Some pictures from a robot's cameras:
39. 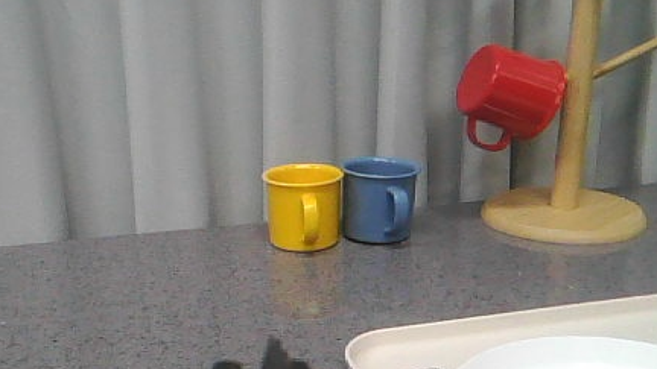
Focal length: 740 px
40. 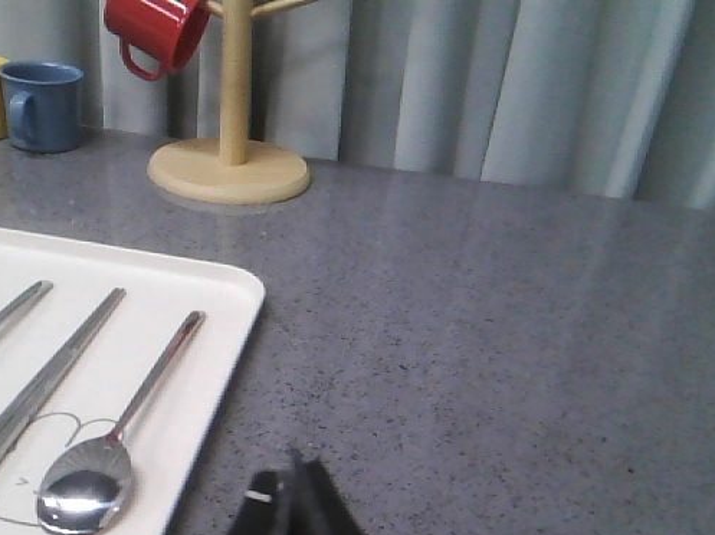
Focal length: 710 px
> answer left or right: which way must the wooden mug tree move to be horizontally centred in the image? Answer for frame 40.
right
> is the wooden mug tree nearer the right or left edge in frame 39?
right
